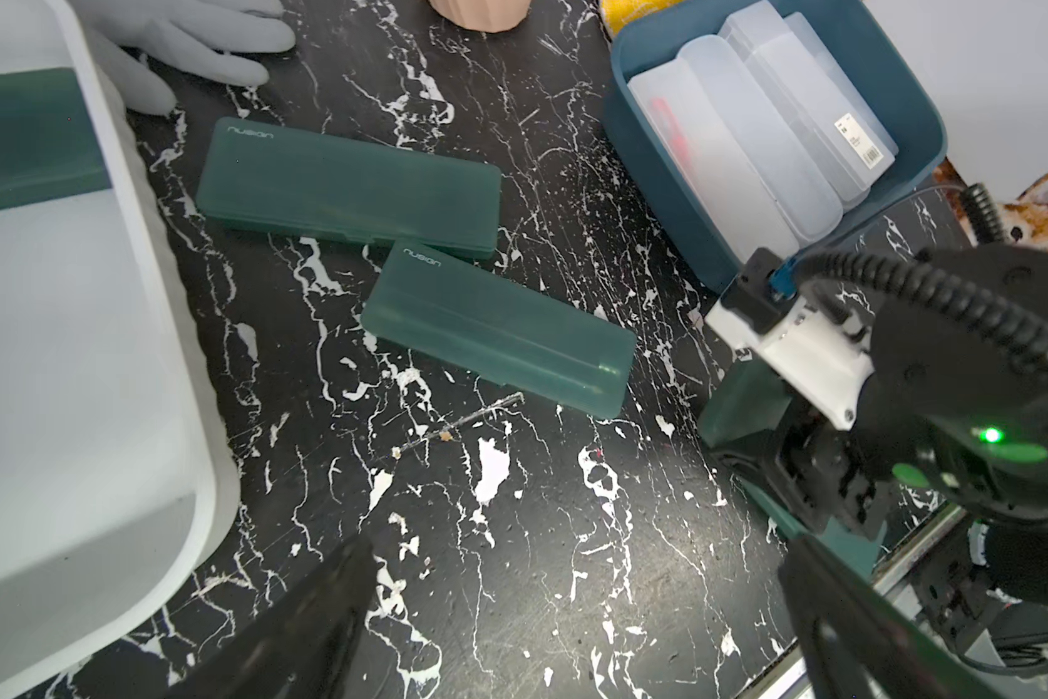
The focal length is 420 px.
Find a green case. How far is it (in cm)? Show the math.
Location: (285, 181)
Edge pixels: (342, 240), (360, 141)
Apparent size = √((360 − 342)² + (240 − 141)²) = 101 px
Physical size ≈ 7.2 cm
Distance = focal length × physical size / apparent size = 420 × 7.2 / 101 = 29.9 cm
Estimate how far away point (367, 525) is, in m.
0.28
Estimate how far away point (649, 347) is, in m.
0.36
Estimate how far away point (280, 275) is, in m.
0.30
